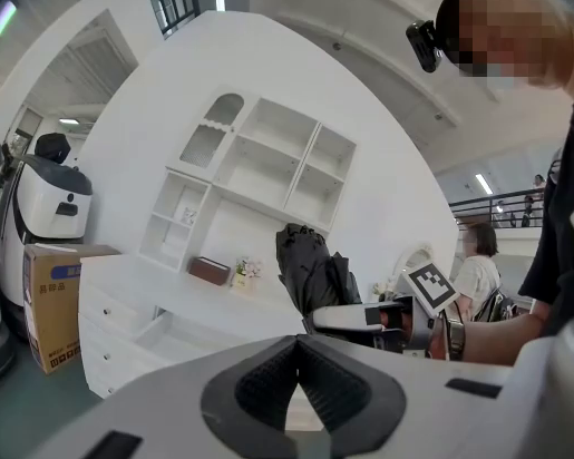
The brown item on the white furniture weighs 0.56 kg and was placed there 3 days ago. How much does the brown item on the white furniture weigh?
0.56 kg
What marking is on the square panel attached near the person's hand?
A black and white blocky marker
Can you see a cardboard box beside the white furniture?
Yes, there is a cardboard box on the floor to the left of it.
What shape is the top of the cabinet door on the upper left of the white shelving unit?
The top of the cabinet door's window is a rounded arch.
How big is the depth gap between the surface at (233,210) and the spot @ (312,274)? Tell me briefly.
Close to 35 in.
